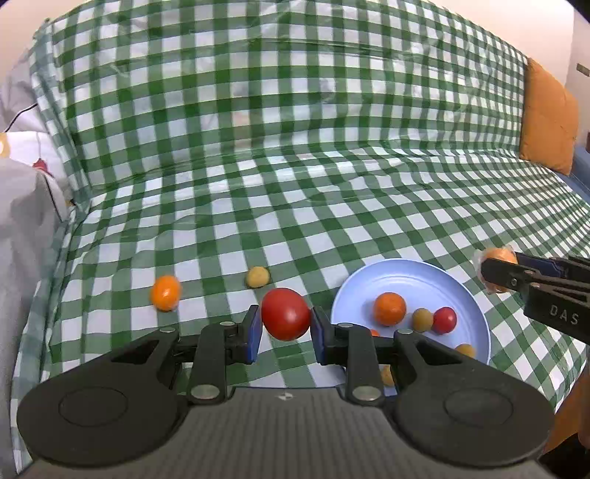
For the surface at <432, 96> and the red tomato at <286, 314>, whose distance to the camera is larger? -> My answer is the surface at <432, 96>.
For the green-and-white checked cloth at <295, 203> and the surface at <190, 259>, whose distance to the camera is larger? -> My answer is the green-and-white checked cloth at <295, 203>.
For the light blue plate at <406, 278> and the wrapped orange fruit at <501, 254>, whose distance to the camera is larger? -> My answer is the light blue plate.
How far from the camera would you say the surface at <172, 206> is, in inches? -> 17.1 inches, roughly.
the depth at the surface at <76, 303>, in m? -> 0.279 metres or so.
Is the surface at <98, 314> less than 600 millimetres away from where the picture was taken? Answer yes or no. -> yes
